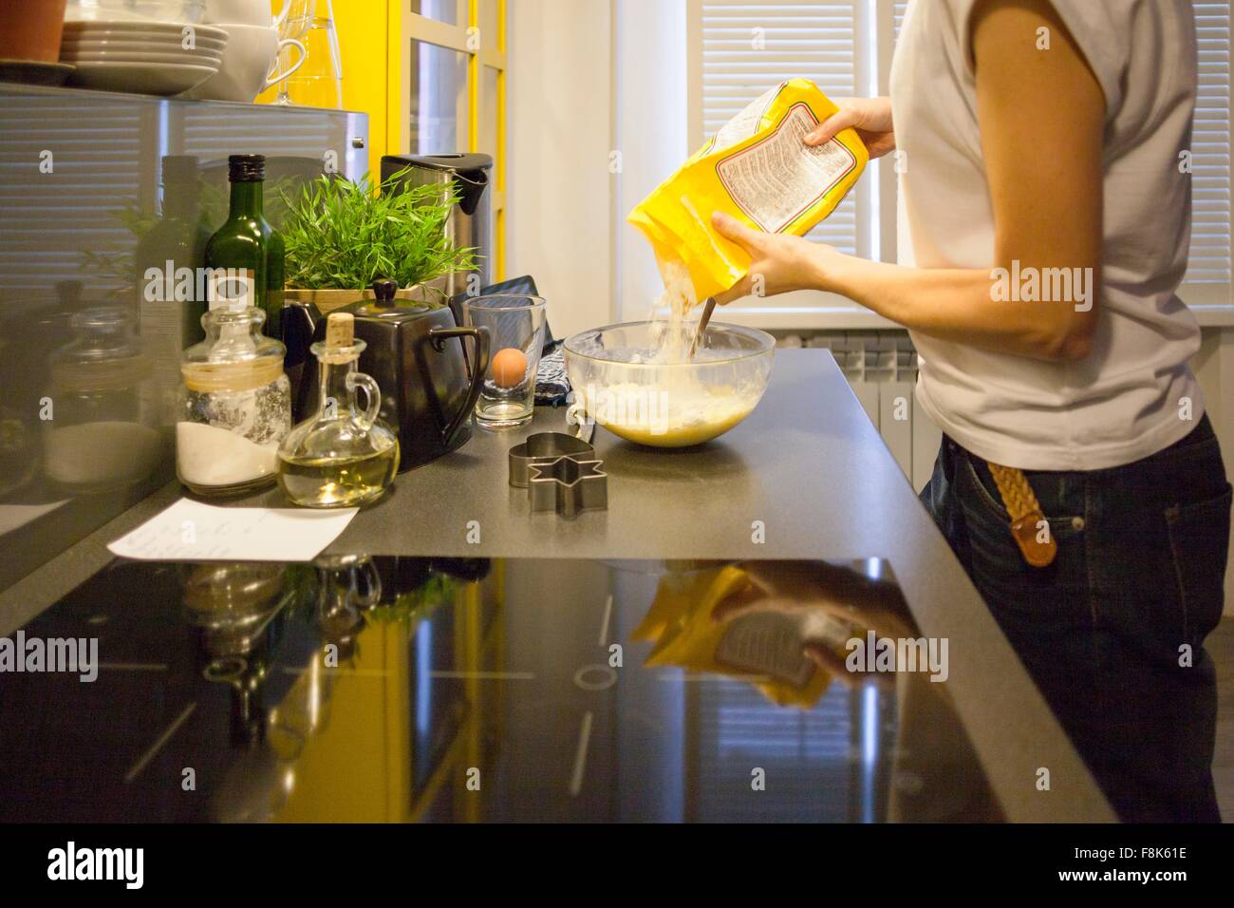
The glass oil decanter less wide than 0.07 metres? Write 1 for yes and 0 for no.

0

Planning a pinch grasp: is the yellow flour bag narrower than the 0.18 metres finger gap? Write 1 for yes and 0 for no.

1

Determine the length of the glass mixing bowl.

0.21 metres

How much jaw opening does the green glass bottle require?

0.07 metres

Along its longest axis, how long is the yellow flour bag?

0.24 metres

